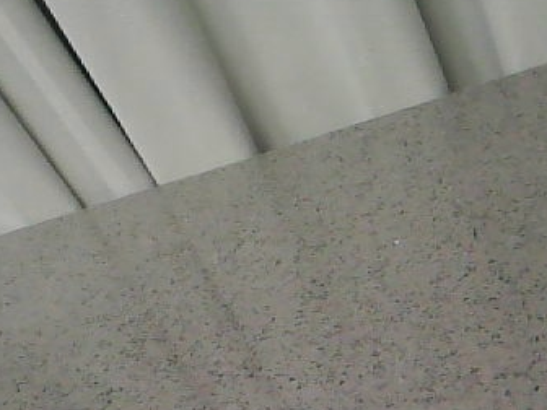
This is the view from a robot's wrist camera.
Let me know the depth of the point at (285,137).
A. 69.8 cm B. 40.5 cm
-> A
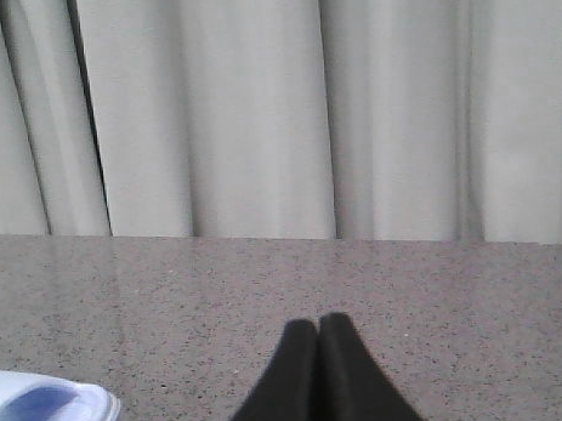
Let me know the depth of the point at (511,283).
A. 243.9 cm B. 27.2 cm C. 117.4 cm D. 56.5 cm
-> D
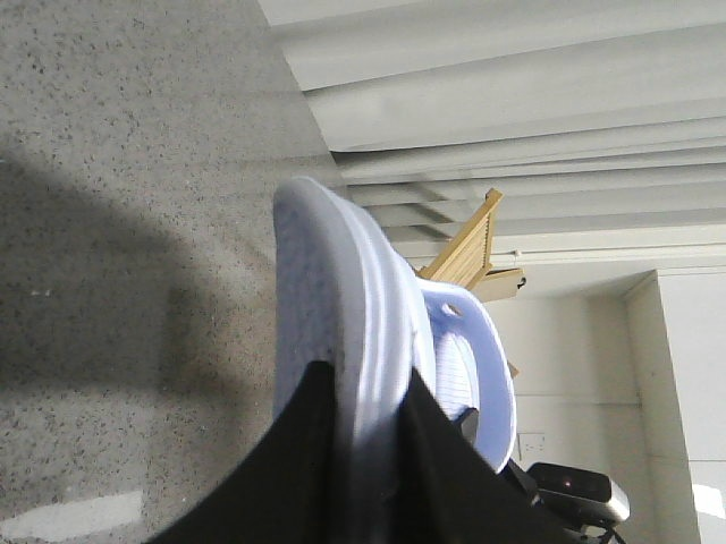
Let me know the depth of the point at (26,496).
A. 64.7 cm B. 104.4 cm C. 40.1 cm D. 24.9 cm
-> D
